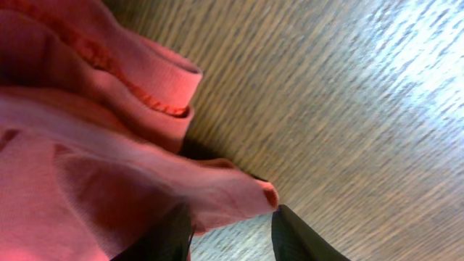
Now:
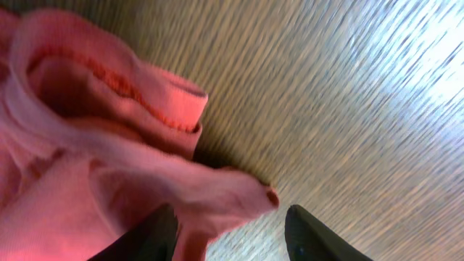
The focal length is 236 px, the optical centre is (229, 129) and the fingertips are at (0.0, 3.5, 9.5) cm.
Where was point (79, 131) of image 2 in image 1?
[39, 107]
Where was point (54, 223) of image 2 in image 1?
[15, 217]
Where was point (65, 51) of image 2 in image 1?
[23, 7]
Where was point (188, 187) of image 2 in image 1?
[173, 181]
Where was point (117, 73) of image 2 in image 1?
[90, 39]
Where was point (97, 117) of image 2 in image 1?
[64, 93]
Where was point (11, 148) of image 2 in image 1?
out of view
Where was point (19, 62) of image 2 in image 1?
out of view
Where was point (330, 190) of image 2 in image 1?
[336, 190]
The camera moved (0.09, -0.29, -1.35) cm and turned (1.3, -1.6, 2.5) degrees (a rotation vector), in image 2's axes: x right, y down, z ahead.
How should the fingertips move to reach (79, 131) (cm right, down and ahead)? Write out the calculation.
Same point in image 1: (39, 107)
Lens distortion: small
With the camera's turn undone = (39, 107) rotated by (-1.3, 1.6, -2.5) degrees = (49, 121)
Parallax in x = 49 - 79 = -30 px
Pixels from centre = 49 - 229 = -180 px
Depth = (focal length * move right - pixels from centre * move ahead) / parallax = (236 * 0.09 - (-180) * (-1.35)) / (-30) = (21.24 - 243) / (-30) = -221.76 / (-30) = 7.4 cm
Right of the camera = (x - centre x) * depth / focal length = (79 - 229) * 7.4 / 236 = -4.7 cm
Down from the camera = (y - centre y) * depth / focal length = (131 - 129) * 7.4 / 236 = 0.1 cm
Offset = (right, down, depth) - fingertips = (-4.7, 0.1, 7.4) - (0.0, 3.5, 9.5) = (-4.7, -3.4, -2.1) cm
Between the fingers? no
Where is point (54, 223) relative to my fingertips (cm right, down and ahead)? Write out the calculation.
Same point in image 1: (15, 217)
Lens distortion: small
With the camera's turn undone = (15, 217) rotated by (-1.3, 1.6, -2.5) degrees = (29, 230)
Parallax in x = 29 - 54 = -25 px
Pixels from centre = 29 - 229 = -200 px
Depth = (focal length * move right - pixels from centre * move ahead) / parallax = (236 * 0.09 - (-200) * (-1.35)) / (-25) = (21.24 - 270) / (-25) = -248.76 / (-25) = 10.0 cm
Right of the camera = (x - centre x) * depth / focal length = (54 - 229) * 10.0 / 236 = -7.4 cm
Down from the camera = (y - centre y) * depth / focal length = (223 - 129) * 10.0 / 236 = 4.0 cm
Offset = (right, down, depth) - fingertips = (-7.4, 4.0, 10.0) - (0.0, 3.5, 9.5) = (-7.4, 0.5, 0.5) cm
Between the fingers? no
